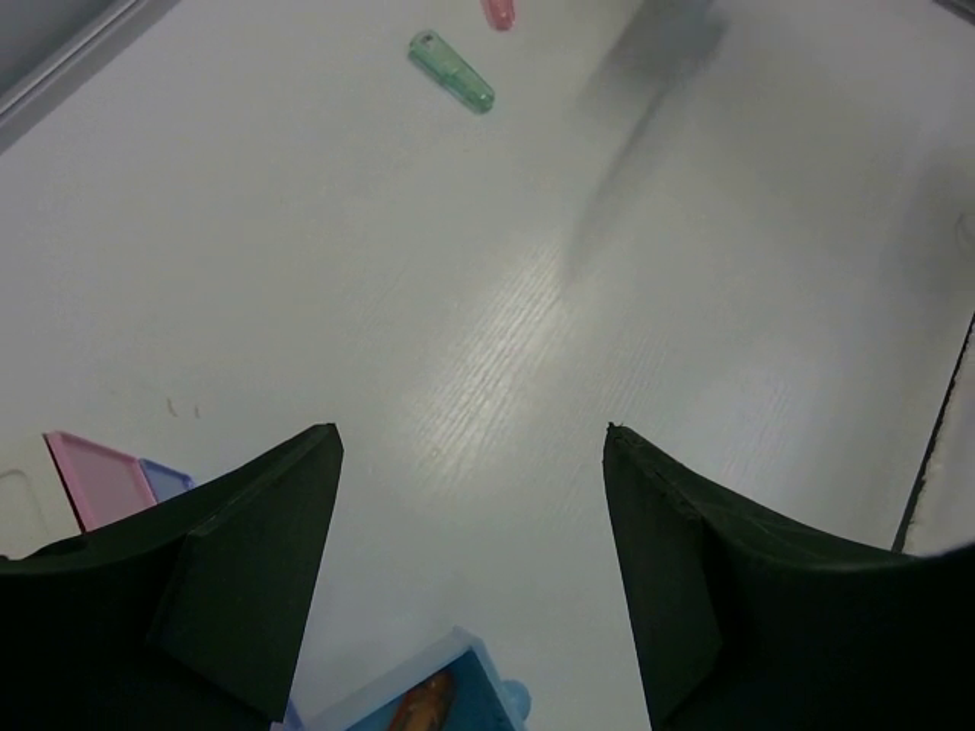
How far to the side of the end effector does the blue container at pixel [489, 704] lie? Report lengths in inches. right 0.2
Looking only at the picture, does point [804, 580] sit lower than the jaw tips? yes
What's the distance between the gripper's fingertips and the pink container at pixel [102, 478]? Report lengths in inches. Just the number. 7.5
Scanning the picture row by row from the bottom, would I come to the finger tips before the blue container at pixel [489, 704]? no
